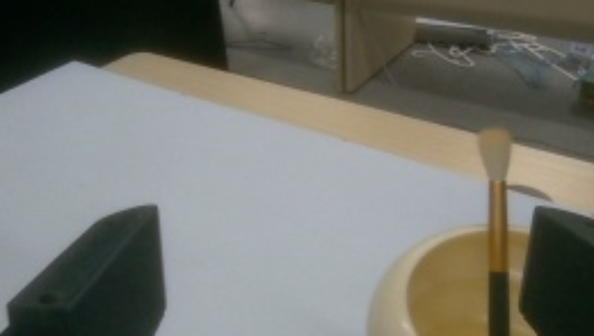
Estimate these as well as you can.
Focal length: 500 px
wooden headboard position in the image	Wooden headboard not visible.
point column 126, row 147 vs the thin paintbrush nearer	thin paintbrush
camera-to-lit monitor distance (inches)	Lit monitor not found.
